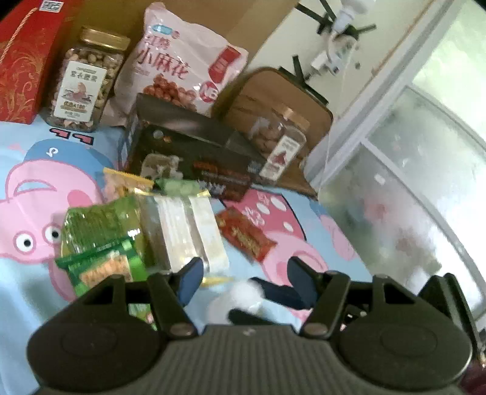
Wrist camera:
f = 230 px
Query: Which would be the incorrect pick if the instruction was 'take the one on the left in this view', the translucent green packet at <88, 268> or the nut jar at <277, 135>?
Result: the nut jar
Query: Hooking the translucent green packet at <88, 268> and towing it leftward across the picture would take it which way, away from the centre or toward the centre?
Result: away from the centre
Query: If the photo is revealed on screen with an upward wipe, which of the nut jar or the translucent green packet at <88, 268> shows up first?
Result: the translucent green packet
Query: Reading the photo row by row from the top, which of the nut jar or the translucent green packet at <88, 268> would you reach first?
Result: the nut jar
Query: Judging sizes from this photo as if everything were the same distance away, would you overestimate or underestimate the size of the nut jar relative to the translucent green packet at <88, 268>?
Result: underestimate
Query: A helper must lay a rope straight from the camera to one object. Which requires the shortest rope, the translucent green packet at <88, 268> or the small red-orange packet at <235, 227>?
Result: the translucent green packet
